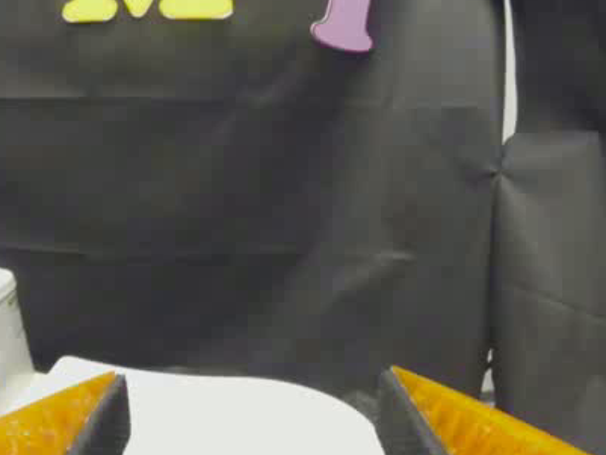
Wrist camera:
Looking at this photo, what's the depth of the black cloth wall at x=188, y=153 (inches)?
42.4

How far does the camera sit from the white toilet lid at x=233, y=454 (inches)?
20.2

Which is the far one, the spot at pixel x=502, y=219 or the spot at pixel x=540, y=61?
spot at pixel x=502, y=219

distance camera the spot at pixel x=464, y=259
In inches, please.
44.5

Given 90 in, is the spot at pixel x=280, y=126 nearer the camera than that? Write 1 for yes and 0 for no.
1

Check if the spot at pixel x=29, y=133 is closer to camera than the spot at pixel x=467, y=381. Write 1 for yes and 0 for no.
1

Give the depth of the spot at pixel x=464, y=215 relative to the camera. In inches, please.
43.8

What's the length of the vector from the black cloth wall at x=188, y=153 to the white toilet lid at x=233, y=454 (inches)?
30.6

